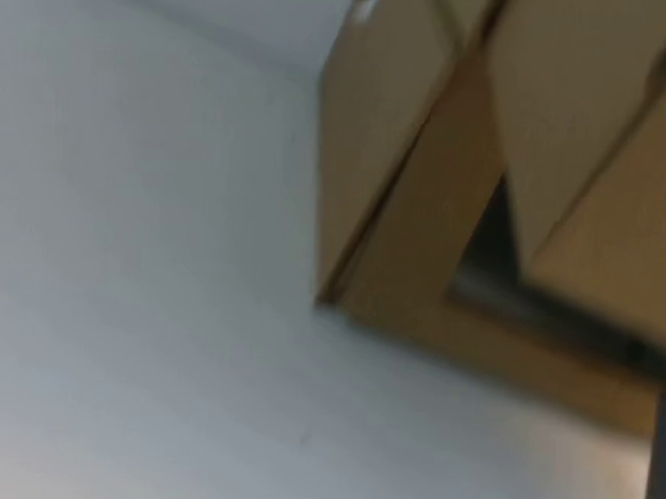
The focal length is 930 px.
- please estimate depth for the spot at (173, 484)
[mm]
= 333
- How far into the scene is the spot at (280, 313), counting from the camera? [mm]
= 457
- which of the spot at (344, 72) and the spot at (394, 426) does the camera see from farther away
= spot at (344, 72)
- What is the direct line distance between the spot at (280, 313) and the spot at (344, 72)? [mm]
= 256
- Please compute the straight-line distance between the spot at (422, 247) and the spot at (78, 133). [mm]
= 203
